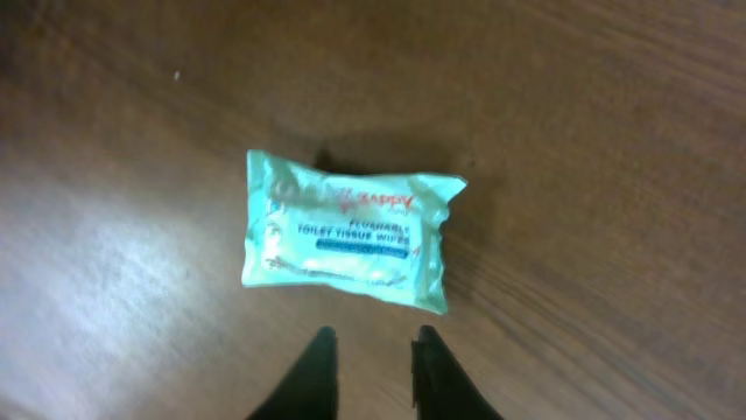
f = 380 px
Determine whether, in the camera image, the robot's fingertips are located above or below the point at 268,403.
above
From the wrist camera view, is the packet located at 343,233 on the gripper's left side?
yes
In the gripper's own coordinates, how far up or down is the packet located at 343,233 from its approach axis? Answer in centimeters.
down: 2.4 centimeters
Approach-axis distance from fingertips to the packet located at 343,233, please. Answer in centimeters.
10.5 centimeters
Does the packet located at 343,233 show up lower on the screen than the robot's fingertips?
no
